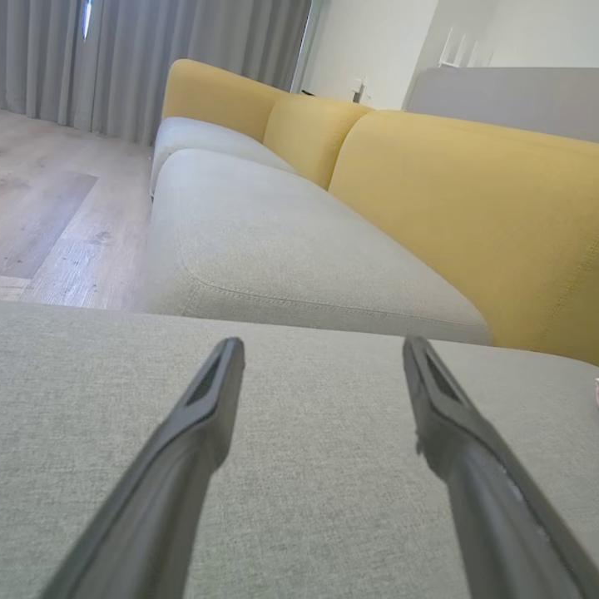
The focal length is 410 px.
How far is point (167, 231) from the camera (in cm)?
69.4
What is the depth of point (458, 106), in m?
1.44
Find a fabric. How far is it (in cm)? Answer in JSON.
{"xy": [551, 221], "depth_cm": 69.5}
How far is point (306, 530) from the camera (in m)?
0.18
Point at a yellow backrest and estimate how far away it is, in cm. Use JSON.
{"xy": [310, 121], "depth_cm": 181.7}
